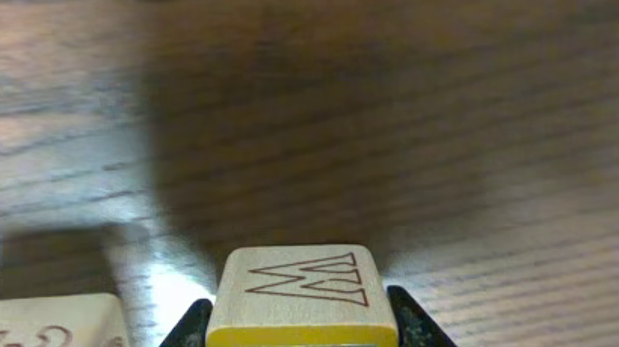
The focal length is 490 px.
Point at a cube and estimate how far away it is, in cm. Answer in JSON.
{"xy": [301, 334], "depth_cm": 7.6}
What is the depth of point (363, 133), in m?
0.097
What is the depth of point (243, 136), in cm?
9.7
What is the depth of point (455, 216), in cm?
10.3
